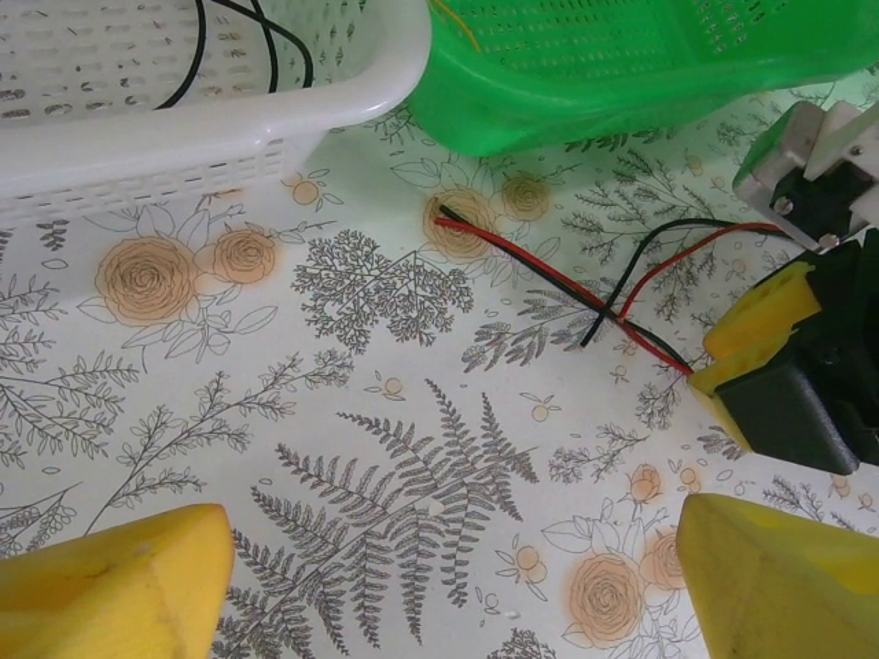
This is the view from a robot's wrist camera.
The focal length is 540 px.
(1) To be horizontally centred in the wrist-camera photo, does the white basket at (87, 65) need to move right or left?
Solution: right
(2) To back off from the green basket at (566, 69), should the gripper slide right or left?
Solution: left
